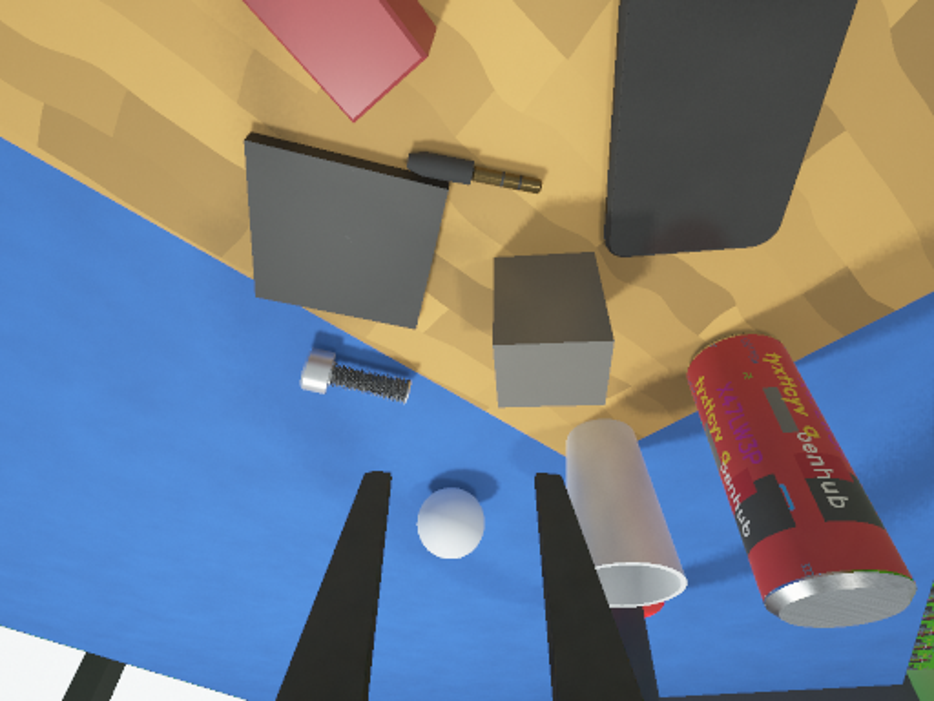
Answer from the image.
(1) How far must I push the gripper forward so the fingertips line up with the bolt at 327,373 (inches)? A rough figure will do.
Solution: Depth-wise, along the approach, the bolt at 327,373 lies in front of the fingers by 5 inches.
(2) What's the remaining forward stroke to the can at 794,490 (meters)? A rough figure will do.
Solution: Ignoring sideways offset, the can at 794,490 is ahead of the fingertips along the tool axis by 0.04 meters.
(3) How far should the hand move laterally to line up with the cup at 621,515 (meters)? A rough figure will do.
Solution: The side offset from the fingertips to the cup at 621,515 works out to 0.09 meters to the right.
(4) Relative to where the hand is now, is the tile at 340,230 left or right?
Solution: In this image, the tile at 340,230 sits on the gripper's left.
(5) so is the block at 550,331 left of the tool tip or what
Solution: no
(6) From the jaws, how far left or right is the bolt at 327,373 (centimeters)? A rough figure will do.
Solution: The off-center distance of the bolt at 327,373 from the gripper centerline is 8 centimeters to the left.
